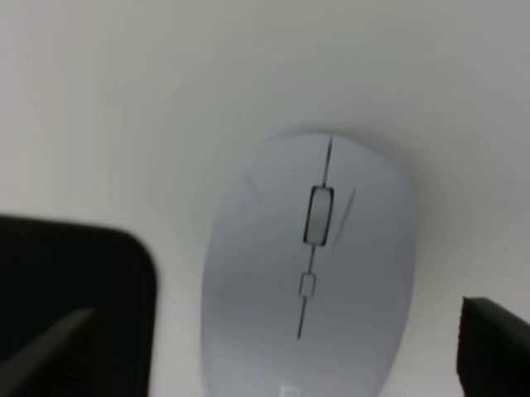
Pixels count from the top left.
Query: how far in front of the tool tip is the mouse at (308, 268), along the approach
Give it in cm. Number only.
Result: 3.9
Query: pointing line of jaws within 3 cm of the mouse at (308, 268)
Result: Yep.
